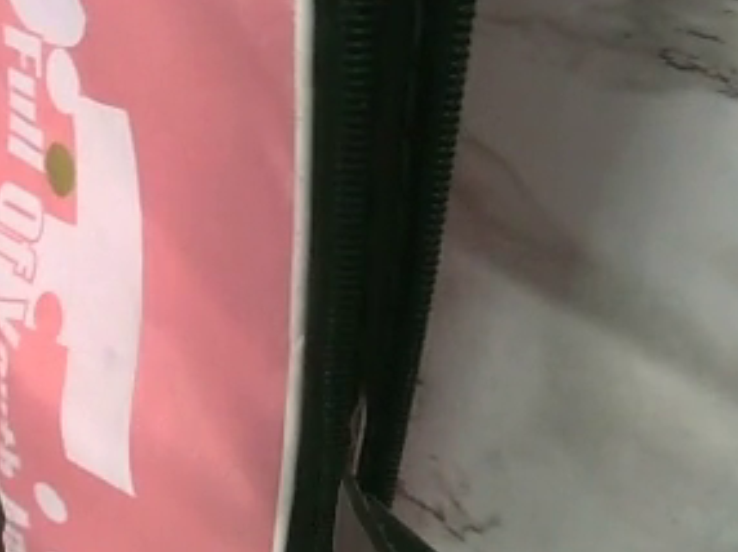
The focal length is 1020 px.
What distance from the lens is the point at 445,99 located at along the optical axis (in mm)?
152

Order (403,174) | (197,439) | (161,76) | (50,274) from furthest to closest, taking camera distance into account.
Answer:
(50,274) → (197,439) → (161,76) → (403,174)

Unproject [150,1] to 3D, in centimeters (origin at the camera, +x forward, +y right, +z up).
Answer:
(17.2, -3.7, 4.6)

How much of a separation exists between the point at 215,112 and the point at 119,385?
7.0 cm

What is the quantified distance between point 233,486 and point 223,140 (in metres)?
0.069

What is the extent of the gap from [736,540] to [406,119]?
0.091 m

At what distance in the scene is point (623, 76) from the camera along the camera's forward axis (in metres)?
0.168

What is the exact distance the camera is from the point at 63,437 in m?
0.228

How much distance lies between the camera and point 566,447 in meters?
0.192

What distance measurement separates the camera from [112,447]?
217 mm

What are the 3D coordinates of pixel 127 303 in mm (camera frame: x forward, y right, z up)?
(204, -49, -5)

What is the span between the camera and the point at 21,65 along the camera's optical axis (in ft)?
0.707

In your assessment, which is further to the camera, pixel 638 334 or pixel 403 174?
pixel 638 334

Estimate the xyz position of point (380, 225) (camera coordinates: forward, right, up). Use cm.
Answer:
(15.7, 0.1, 0.7)

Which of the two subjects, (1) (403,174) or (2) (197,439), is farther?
(2) (197,439)

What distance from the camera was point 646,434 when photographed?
181 millimetres

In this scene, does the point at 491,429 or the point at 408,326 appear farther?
the point at 491,429

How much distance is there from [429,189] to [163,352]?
0.229 ft

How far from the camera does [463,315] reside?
0.198 meters

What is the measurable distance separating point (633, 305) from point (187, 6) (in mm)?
88

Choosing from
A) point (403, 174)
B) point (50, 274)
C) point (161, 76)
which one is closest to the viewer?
point (403, 174)

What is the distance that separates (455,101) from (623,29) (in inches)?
1.21

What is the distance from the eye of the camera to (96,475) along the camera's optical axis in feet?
0.734
